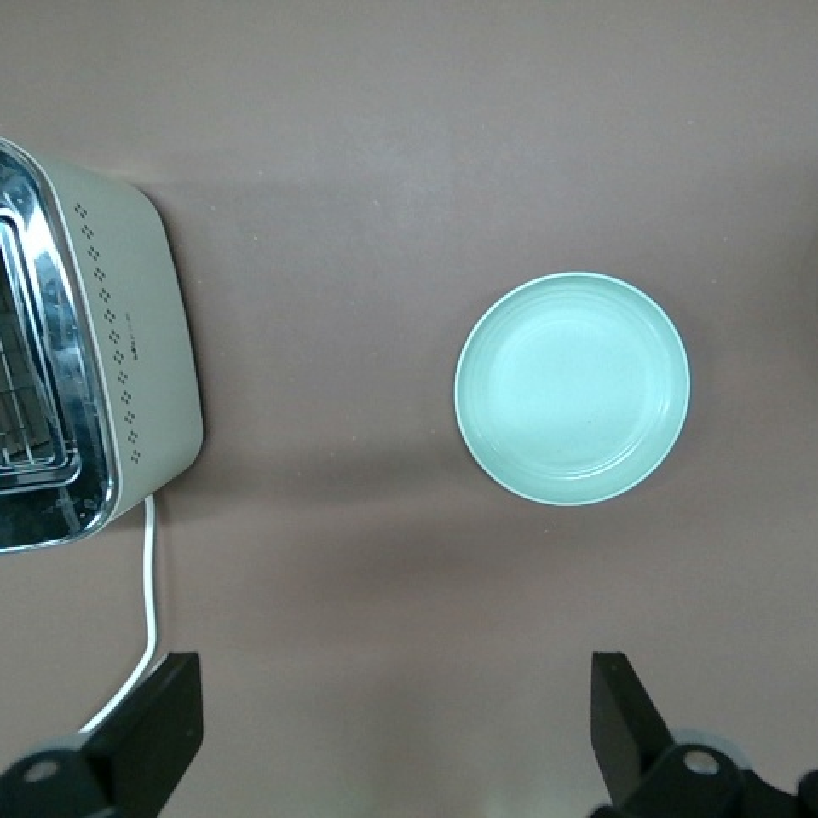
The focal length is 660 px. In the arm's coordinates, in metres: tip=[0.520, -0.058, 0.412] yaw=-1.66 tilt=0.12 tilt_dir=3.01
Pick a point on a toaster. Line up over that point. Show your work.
Toaster: at (38, 256)
Where the gripper would land: (431, 387)
Gap right in the picture ≈ -0.221 m
Gap up in the picture ≈ 0.111 m
Picture right, in the arm's axes = (cos(yaw), sin(yaw)) = (cos(-1.66), sin(-1.66)) = (-0.089, -0.996)
Picture up, in the arm's axes = (-sin(yaw), cos(yaw)) = (0.996, -0.089)
Move = gap right · picture right + gap up · picture up = -0.221 · (-0.089, -0.996) + 0.111 · (0.996, -0.089) = (0.130, 0.210) m
Goal = tip + move = (0.520, -0.058) + (0.130, 0.210) = (0.650, 0.152) m
Length of the move = √(0.130² + 0.210²) = 0.247 m
Lined up before moving (within 0.02 m)? 0.247 ≥ 0.02, so no
